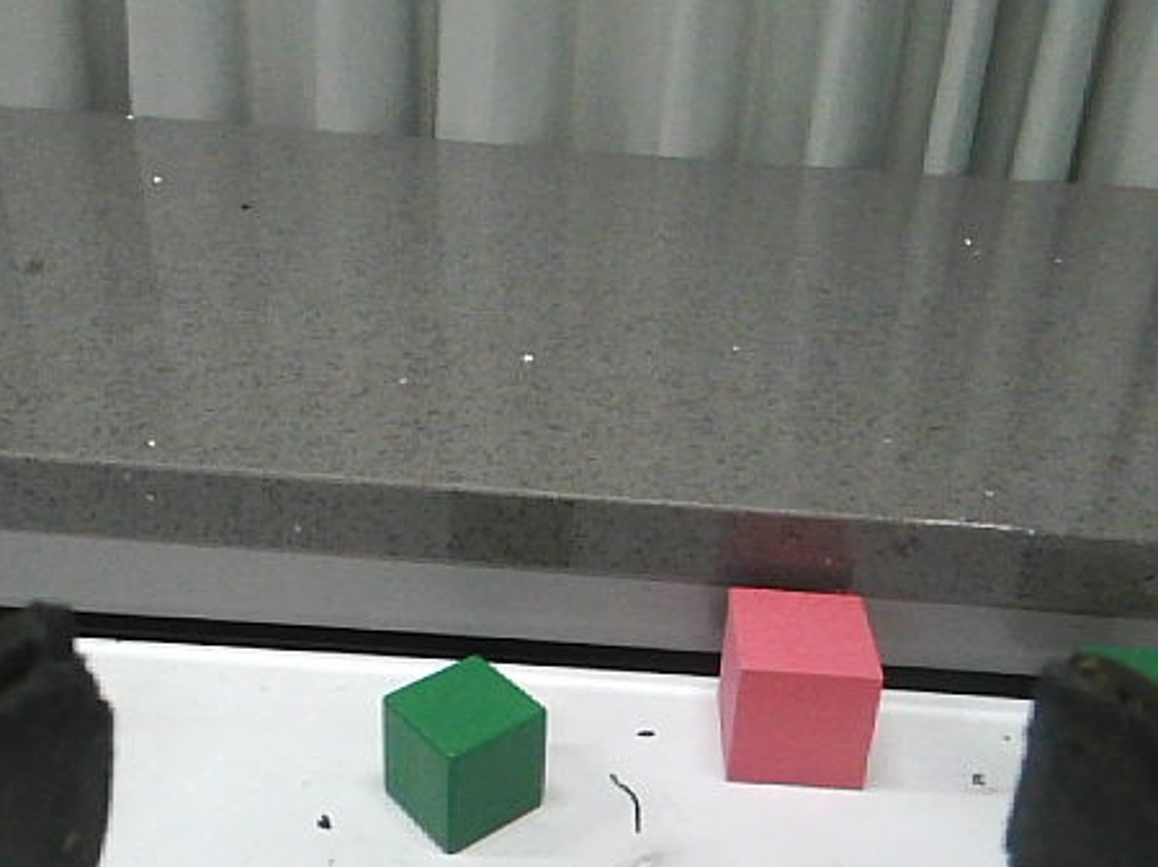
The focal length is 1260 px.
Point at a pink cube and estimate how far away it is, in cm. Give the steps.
Position in the image: (799, 654)
Edge pixels: (794, 782), (806, 594)
Apparent span = √((806 - 794)² + (782 - 594)²) = 188 px
Real span ≈ 8.0 cm
Depth = focal length × real span / apparent span = 1260 × 8.0 / 188 = 53.6 cm
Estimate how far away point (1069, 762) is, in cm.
9.0
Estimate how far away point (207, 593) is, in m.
0.60
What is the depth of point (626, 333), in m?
0.74
